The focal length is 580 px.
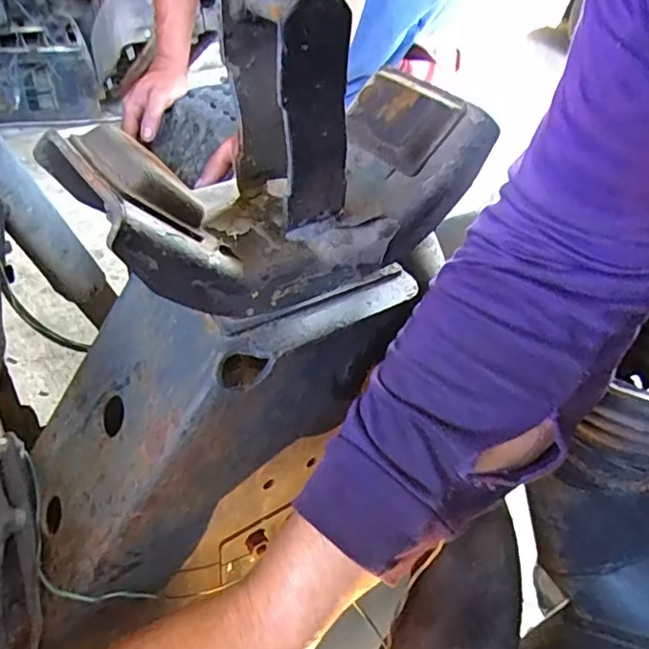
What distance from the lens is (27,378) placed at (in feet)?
3.876

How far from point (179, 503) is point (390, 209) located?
0.201 meters

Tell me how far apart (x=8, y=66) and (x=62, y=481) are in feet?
3.722

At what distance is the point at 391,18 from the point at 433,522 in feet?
2.104

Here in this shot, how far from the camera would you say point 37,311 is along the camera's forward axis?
1.325 meters

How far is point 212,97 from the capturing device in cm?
72.2

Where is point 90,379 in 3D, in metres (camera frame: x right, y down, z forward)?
(-0.142, 0.033, 0.345)

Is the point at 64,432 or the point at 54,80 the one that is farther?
the point at 54,80

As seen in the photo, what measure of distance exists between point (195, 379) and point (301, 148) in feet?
0.407

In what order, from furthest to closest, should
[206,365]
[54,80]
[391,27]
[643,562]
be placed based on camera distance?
[54,80] → [391,27] → [643,562] → [206,365]

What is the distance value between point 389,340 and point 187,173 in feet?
1.525

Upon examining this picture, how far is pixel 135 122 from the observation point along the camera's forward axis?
726 mm

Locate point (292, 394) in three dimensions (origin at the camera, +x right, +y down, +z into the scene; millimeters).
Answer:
(-18, 39, 324)

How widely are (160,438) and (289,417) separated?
7.6 centimetres

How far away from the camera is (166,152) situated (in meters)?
0.739

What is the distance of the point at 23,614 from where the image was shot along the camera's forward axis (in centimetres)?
34.2

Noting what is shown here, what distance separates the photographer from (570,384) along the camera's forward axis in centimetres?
30.1

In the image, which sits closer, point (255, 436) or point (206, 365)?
point (206, 365)

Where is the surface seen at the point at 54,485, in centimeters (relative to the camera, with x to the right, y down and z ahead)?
(-16.6, 9.9, 35.0)

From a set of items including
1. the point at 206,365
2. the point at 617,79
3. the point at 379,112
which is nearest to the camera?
the point at 617,79

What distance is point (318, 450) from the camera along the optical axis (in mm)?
381

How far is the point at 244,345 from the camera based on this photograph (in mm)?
286

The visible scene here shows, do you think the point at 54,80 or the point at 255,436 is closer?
the point at 255,436
